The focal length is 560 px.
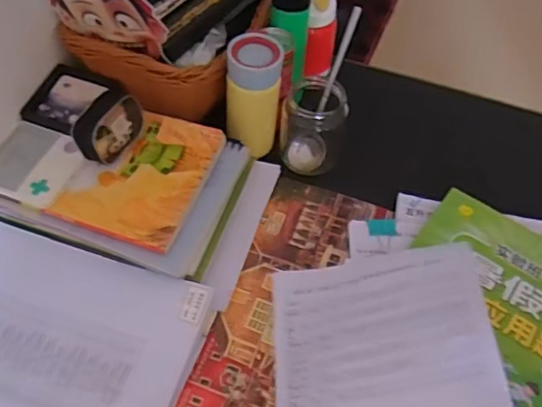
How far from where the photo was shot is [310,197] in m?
0.696

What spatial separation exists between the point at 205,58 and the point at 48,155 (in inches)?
8.36

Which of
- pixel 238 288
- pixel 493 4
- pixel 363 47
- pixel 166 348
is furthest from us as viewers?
pixel 493 4

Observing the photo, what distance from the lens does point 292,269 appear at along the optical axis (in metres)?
0.639

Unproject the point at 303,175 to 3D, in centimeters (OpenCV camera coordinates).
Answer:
(4.1, -3.5, 71.2)

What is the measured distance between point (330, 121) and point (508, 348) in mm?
305

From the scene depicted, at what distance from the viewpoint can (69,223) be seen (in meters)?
0.598

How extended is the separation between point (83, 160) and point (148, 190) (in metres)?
0.086

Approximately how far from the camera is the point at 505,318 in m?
0.588

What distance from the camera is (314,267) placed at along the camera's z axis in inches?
25.29

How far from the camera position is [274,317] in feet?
1.974

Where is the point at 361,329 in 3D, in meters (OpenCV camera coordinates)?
(0.090, 0.125, 0.558)

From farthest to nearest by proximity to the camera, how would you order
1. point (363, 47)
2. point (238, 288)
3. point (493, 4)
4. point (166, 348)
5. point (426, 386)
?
point (493, 4), point (363, 47), point (238, 288), point (166, 348), point (426, 386)

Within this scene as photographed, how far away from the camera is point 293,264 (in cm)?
64.3

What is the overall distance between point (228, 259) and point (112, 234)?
12.9 cm

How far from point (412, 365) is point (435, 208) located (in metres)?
0.228

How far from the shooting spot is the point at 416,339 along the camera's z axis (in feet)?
1.724

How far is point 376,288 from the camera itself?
1.921 ft

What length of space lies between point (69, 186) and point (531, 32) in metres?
1.438

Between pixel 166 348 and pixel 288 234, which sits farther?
pixel 288 234

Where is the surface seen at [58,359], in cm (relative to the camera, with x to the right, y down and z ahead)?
(-21.1, 15.4, 54.5)

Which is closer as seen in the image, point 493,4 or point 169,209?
point 169,209

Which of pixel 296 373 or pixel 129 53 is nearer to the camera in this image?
pixel 296 373
